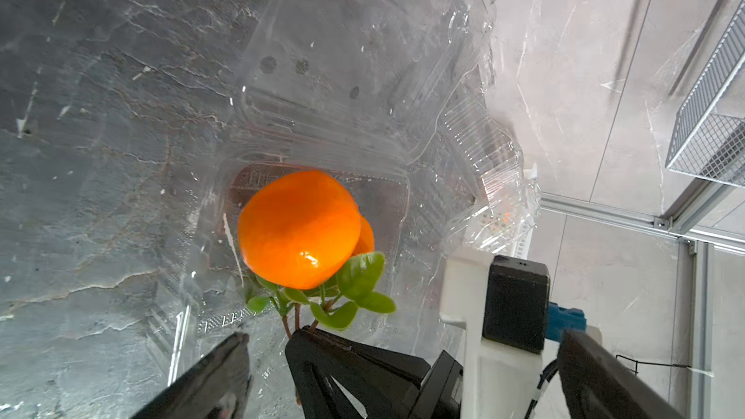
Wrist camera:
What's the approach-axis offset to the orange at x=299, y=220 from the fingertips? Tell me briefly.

Close to 6.2 cm.

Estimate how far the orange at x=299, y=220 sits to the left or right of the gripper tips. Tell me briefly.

Estimate: 5.0 cm to the left.

